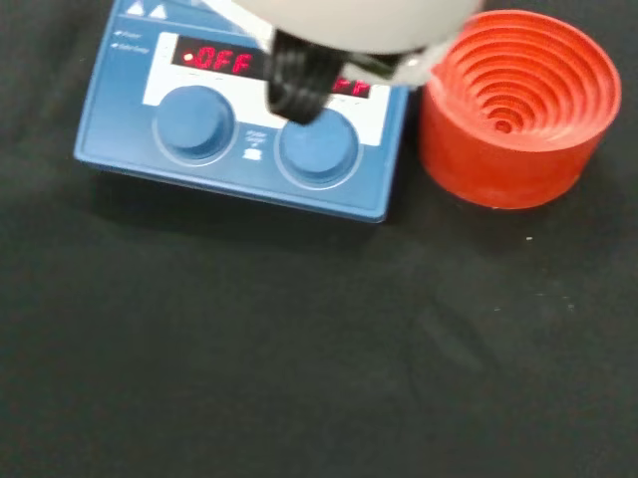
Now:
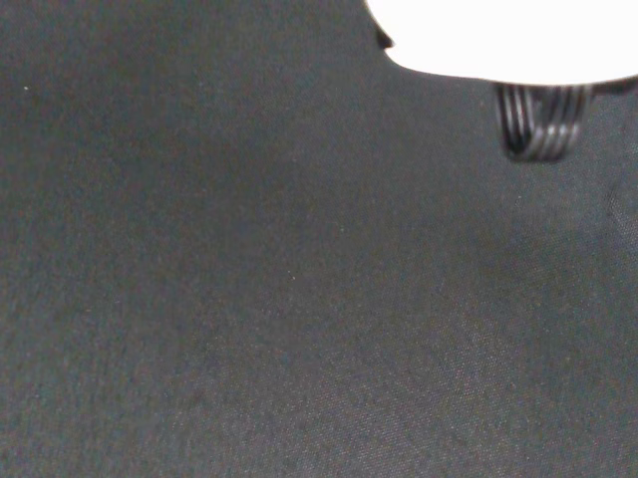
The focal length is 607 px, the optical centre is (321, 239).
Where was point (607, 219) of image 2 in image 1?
[407, 385]
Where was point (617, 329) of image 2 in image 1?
[425, 465]
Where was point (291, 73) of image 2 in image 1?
[184, 306]
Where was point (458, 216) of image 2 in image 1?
[305, 393]
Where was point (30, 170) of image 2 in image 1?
out of view
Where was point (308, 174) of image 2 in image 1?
[197, 374]
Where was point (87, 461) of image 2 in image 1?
out of view
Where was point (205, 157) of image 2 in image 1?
[122, 370]
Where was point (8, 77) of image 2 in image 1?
out of view
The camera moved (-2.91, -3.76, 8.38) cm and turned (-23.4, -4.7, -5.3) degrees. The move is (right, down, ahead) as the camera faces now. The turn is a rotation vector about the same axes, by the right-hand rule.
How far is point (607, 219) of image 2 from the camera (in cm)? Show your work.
Match in image 1: (407, 385)
Lens distortion: small
With the camera's turn undone = (407, 385) rotated by (23.4, 4.7, 5.3) degrees = (455, 144)
Parallax in x = 455 - 607 = -152 px
Pixels from centre = 455 - 321 = 134 px
Depth = (focal length * move right - pixels from centre * move ahead) / parallax = (607 * (-2.91) - 134 * 8.38) / (-152) = (-1766.37 - 1122.92) / (-152) = -2889.29 / (-152) = 19.0 cm
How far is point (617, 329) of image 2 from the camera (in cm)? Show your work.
Match in image 1: (425, 465)
Lens distortion: small
With the camera's turn undone = (425, 465) rotated by (23.4, 4.7, 5.3) degrees = (460, 219)
Parallax in x = 460 - 617 = -157 px
Pixels from centre = 460 - 321 = 139 px
Depth = (focal length * move right - pixels from centre * move ahead) / parallax = (607 * (-2.91) - 139 * 8.38) / (-157) = (-1766.37 - 1164.82) / (-157) = -2931.19 / (-157) = 18.7 cm
